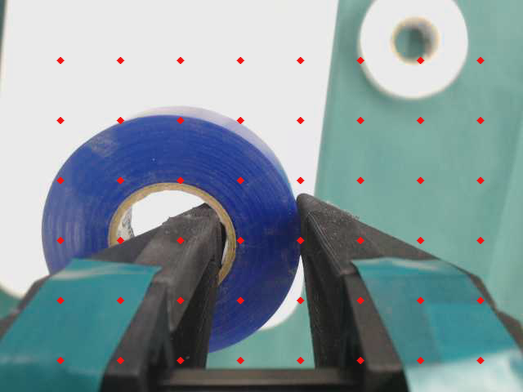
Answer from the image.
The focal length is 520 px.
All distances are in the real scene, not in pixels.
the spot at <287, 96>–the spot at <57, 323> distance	13.2 inches
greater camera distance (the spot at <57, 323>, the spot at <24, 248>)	the spot at <24, 248>
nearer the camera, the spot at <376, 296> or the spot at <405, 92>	the spot at <376, 296>
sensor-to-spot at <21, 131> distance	15.1 inches
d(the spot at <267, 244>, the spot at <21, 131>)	11.7 inches
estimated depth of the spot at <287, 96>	15.6 inches
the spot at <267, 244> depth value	5.9 inches
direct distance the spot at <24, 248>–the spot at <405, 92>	12.2 inches
